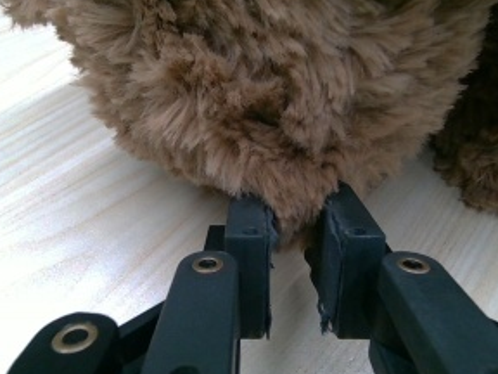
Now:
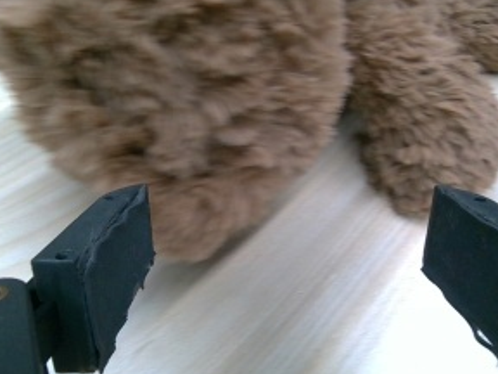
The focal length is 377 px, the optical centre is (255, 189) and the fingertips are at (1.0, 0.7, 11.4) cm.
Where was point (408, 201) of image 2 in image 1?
[488, 193]
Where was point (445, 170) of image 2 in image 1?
out of view
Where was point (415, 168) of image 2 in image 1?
out of view
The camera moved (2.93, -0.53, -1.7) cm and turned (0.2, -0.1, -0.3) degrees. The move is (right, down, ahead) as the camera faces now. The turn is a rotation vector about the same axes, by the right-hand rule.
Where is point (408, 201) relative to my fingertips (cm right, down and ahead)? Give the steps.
Same point in image 1: (488, 193)
Lens distortion: small
Corrected for the turn = (488, 193) rotated by (-0.2, 0.1, 0.3) degrees = (489, 196)
Disparity in x = 489 − 408 = 81 px
Pixels from centre = 489 − 255 = 234 px
Depth = (focal length × move right − pixels from centre × move ahead) ÷ disparity = (377 × 2.93 − 234 × (-1.7)) ÷ 81 = (1104.61 − (-397.8)) ÷ 81 = 1502.41 ÷ 81 = 18.5 cm
Right of the camera = (x − centre x) × depth ÷ focal length = (408 − 255) × 18.5 ÷ 377 = 7.5 cm
Down from the camera = (y − centre y) × depth ÷ focal length = (201 − 189) × 18.5 ÷ 377 = 0.6 cm
From the fingertips = (right, down, depth) − fingertips = (7.5, 0.6, 18.5) − (1.0, 0.7, 11.4) = (6.5, -0.1, 7.1) cm
Between the fingers? no
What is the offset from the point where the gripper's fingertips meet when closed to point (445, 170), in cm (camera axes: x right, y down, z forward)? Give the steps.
Same point in image 1: out of view, so can't triangulate
Estimated depth ≈ 16.8 cm
Right of the camera = (x − centre x) × depth ÷ focal length = (445 − 255) × 16.8 ÷ 377 = 8.5 cm
Down from the camera = (y − centre y) × depth ÷ focal length = (170 − 189) × 16.8 ÷ 377 = -0.8 cm
From the fingertips = (right, down, depth) − fingertips = (8.5, -0.8, 16.8) − (1.0, 0.7, 11.4) = (7.5, -1.5, 5.4) cm
Between the fingers? no
